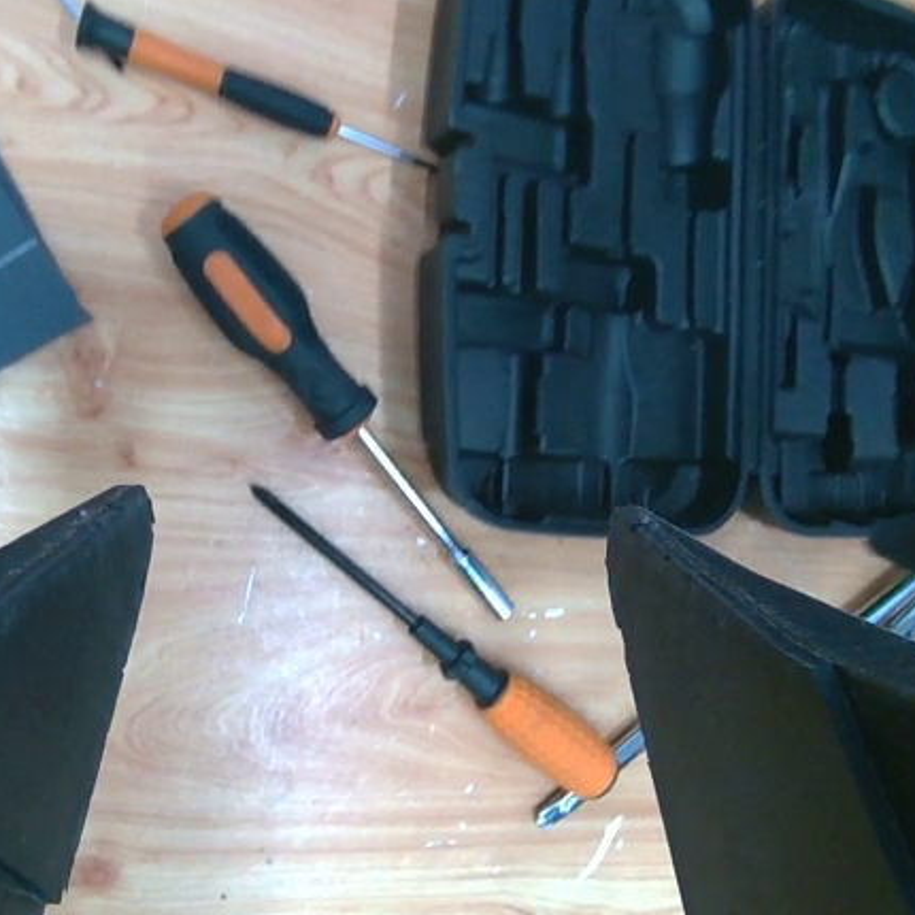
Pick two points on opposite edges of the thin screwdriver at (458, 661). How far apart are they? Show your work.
True size ≈ 17.6 cm
Endpoints: (266, 508), (611, 784)
Size in pixels = √((611 - 266)² + (784 - 508)²) = 442 px
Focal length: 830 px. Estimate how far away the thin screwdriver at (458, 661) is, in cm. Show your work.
Distance from the camera = focal length · true size / size in pixels = 830 · 17.6 / 442 = 33.0 cm
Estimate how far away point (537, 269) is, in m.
0.322
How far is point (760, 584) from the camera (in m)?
0.102
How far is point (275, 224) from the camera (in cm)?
30.9
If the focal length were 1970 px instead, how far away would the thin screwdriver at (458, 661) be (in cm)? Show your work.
Distance from the camera = focal length · true size / size in pixels = 1970 · 17.6 / 442 = 78.4 cm
